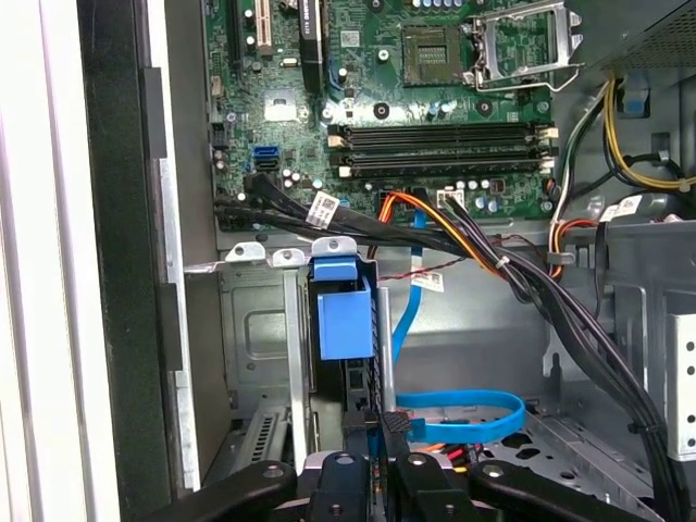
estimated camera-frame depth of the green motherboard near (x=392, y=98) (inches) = 12
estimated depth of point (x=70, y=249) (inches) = 12
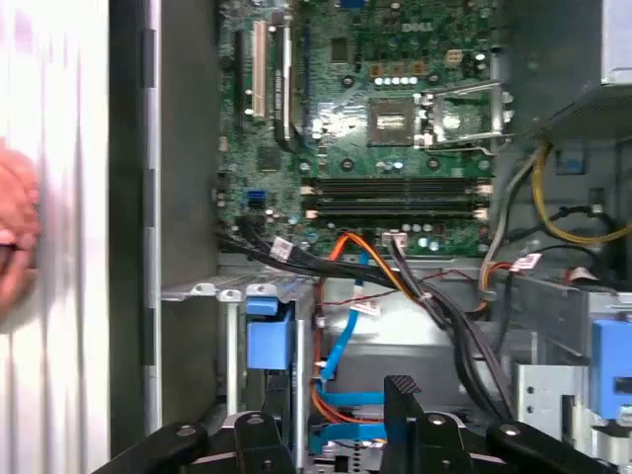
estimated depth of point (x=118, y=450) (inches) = 8
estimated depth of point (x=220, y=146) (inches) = 14
